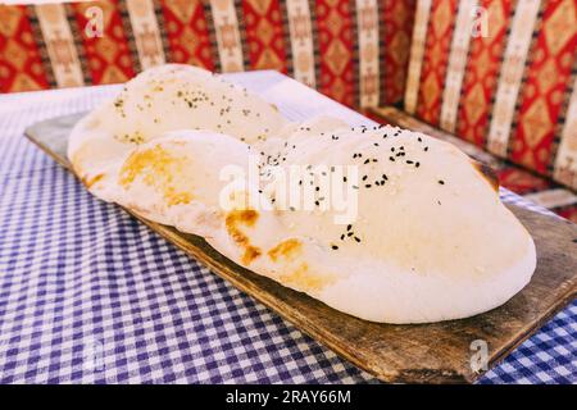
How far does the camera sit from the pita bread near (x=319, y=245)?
52.6 centimetres
